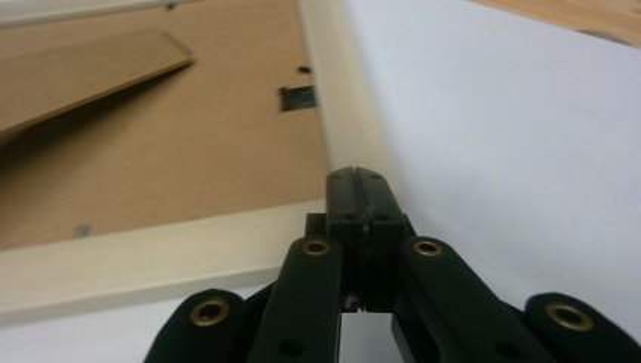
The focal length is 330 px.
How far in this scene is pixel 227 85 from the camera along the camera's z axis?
0.199m

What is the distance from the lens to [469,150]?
154mm

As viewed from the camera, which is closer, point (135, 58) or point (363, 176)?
point (363, 176)

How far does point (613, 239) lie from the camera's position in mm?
128

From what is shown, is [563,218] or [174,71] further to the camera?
[174,71]

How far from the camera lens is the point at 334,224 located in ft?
0.261

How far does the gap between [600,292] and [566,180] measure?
0.048 meters

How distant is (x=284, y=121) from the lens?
182 millimetres

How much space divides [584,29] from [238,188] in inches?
9.90

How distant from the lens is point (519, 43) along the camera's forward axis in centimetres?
19.1

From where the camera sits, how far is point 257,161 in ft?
0.560

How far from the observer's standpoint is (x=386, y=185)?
0.330ft

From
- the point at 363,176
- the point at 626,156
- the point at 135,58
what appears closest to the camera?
the point at 363,176

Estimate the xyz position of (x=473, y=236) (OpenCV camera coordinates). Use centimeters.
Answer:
(6.2, 2.3, 13.3)

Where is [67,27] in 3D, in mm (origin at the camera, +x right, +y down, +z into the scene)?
(-172, -104, 222)

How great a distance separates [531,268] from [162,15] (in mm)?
254

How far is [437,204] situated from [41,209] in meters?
0.192
